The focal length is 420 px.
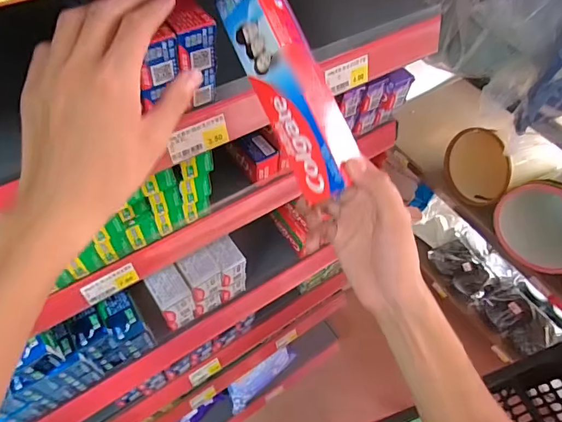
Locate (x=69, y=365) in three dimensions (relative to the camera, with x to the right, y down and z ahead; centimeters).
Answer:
(-25.4, 18.6, 50.2)

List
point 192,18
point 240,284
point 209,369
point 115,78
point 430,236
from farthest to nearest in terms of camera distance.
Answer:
point 430,236 → point 209,369 → point 240,284 → point 192,18 → point 115,78

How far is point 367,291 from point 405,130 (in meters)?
1.265

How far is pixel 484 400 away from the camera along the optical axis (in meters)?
0.331

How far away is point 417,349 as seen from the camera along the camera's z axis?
0.328 metres

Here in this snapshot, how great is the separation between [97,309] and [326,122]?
0.399 m

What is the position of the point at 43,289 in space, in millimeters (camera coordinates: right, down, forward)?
(-136, 45, 240)

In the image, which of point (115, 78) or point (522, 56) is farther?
point (522, 56)

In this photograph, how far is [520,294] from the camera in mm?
1414

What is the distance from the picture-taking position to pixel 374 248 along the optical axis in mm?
320

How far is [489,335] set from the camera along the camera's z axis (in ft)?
4.541

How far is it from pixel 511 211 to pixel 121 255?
1018 mm

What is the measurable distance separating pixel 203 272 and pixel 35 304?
1.078ft

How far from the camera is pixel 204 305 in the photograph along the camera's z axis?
0.613 meters

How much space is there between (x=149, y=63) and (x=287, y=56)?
0.345 feet

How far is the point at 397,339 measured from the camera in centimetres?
33.7

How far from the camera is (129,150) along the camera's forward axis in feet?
0.809

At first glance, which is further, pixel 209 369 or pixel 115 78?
pixel 209 369

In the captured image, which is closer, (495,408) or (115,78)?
(115,78)

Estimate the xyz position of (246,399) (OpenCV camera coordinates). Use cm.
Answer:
(-9.9, 53.7, 119.1)

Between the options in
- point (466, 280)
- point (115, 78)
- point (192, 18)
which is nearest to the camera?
point (115, 78)

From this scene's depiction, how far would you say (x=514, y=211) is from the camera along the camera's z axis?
1111 mm

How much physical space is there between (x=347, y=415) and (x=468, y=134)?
0.929m
